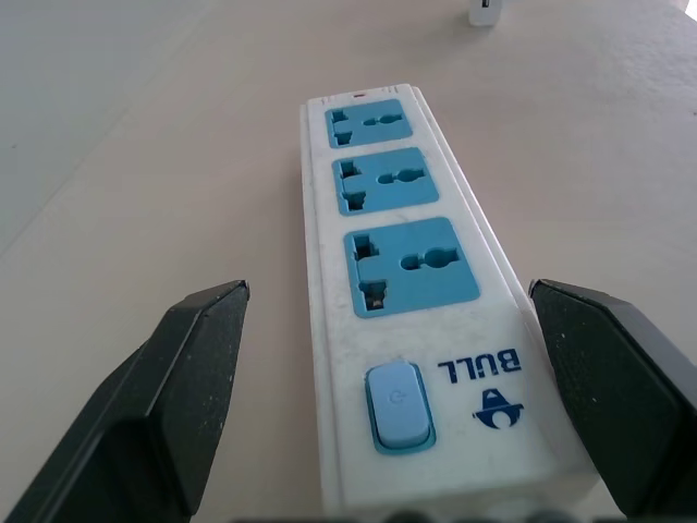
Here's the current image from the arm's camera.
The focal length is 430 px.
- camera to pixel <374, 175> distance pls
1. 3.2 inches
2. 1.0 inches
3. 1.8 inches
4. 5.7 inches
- 4
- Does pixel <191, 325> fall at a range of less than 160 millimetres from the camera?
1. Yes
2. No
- 1
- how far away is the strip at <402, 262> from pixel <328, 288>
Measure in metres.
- 0.022 metres
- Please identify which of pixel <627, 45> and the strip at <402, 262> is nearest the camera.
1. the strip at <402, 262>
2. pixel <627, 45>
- 1
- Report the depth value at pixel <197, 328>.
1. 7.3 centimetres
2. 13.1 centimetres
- 1
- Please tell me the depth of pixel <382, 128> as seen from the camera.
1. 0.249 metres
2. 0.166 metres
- 2
